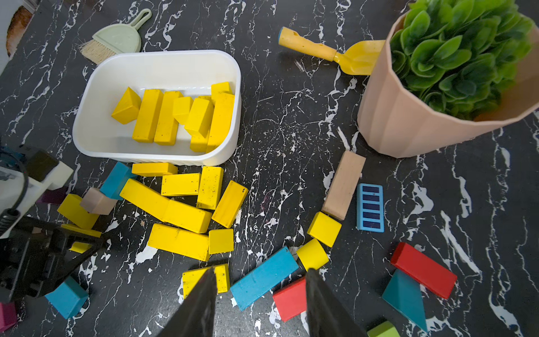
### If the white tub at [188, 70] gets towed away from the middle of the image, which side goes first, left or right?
Left

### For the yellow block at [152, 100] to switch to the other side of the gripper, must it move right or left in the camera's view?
Right

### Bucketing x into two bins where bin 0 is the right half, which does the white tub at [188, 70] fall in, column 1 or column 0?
Column 1

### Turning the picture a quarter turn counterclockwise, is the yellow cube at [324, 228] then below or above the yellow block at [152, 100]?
Above

